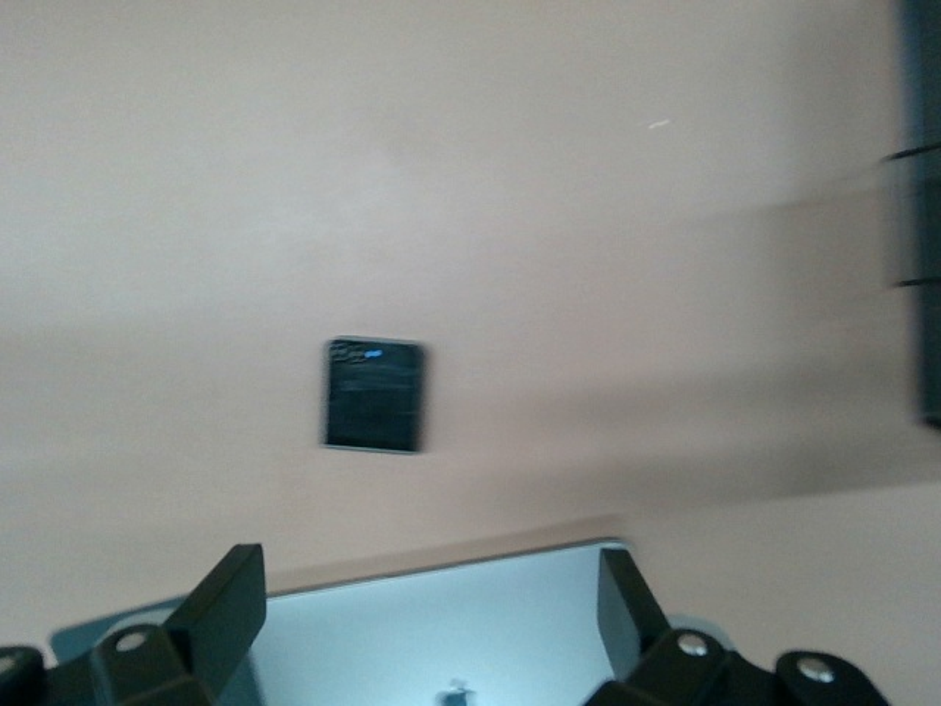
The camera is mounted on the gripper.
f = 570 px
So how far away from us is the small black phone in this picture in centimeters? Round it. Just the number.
43
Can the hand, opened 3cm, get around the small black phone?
Nope
